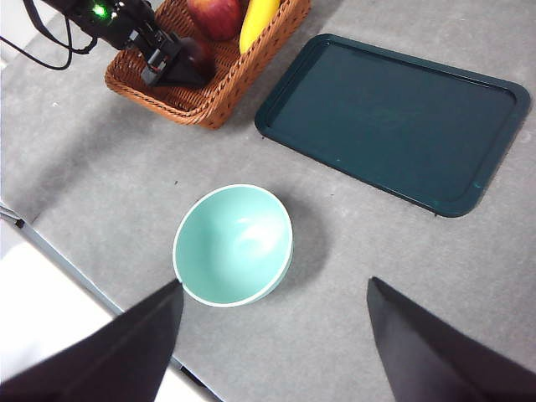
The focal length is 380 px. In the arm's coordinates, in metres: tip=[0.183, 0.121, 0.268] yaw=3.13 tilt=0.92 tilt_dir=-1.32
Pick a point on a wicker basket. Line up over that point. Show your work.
Wicker basket: pixel (207, 106)
Going straight down, the gripper lands at: (364, 366)
Gap right in the picture ~ -0.137 m
Gap up in the picture ~ 0.266 m
Picture right, in the arm's axes = (cos(yaw), sin(yaw)) = (cos(3.13), sin(3.13)) = (-1.000, 0.012)
Picture up, in the arm's axes = (-sin(yaw), cos(yaw)) = (-0.012, -1.000)
Move = gap right * picture right + gap up * picture up = -0.137 * (-1.000, 0.012) + 0.266 * (-0.012, -1.000) = (0.134, -0.268) m
New position = tip + move = (0.183, 0.121) + (0.134, -0.268) = (0.317, -0.147) m
Distance to move = sqrt(0.134**2 + (-0.268)**2) = 0.300 m
Already lined up (within 0.02 m)? 0.300 >= 0.02, so no
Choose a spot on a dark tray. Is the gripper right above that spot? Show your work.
Dark tray: pixel (421, 129)
Going straight down, the gripper lands at: (364, 366)
Gap right in the picture ~ 0.086 m
Gap up in the picture ~ 0.228 m
Picture right, in the arm's axes = (cos(yaw), sin(yaw)) = (cos(3.13), sin(3.13)) = (-1.000, 0.012)
Picture up, in the arm's axes = (-sin(yaw), cos(yaw)) = (-0.012, -1.000)
Move = gap right * picture right + gap up * picture up = 0.086 * (-1.000, 0.012) + 0.228 * (-0.012, -1.000) = (-0.089, -0.227) m
New position = tip + move = (0.183, 0.121) + (-0.089, -0.227) = (0.094, -0.106) m
Distance to move = sqrt((-0.089)**2 + (-0.227)**2) = 0.244 m
Lined up (within 0.02 m)? 0.244 >= 0.02, so no
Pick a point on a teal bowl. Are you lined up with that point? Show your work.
Teal bowl: pixel (233, 239)
Going straight down, the gripper lands at: (364, 366)
Gap right in the picture ~ -0.124 m
Gap up in the picture ~ 0.129 m
Picture right, in the arm's axes = (cos(yaw), sin(yaw)) = (cos(3.13), sin(3.13)) = (-1.000, 0.012)
Picture up, in the arm's axes = (-sin(yaw), cos(yaw)) = (-0.012, -1.000)
Move = gap right * picture right + gap up * picture up = -0.124 * (-1.000, 0.012) + 0.129 * (-0.012, -1.000) = (0.122, -0.130) m
New position = tip + move = (0.183, 0.121) + (0.122, -0.130) = (0.305, -0.009) m
Distance to move = sqrt(0.122**2 + (-0.130)**2) = 0.178 m
Lined up (within 0.02 m)? 0.178 >= 0.02, so no
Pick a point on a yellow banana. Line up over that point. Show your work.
Yellow banana: pixel (249, 27)
Going straight down, the gripper lands at: (364, 366)
Gap right in the picture ~ -0.089 m
Gap up in the picture ~ 0.385 m
Picture right, in the arm's axes = (cos(yaw), sin(yaw)) = (cos(3.13), sin(3.13)) = (-1.000, 0.012)
Picture up, in the arm's axes = (-sin(yaw), cos(yaw)) = (-0.012, -1.000)
Move = gap right * picture right + gap up * picture up = -0.089 * (-1.000, 0.012) + 0.385 * (-0.012, -1.000) = (0.084, -0.386) m
New position = tip + move = (0.183, 0.121) + (0.084, -0.386) = (0.267, -0.265) m
Distance to move = sqrt(0.084**2 + (-0.386)**2) = 0.395 m
Already lined up (within 0.02 m)? 0.395 >= 0.02, so no
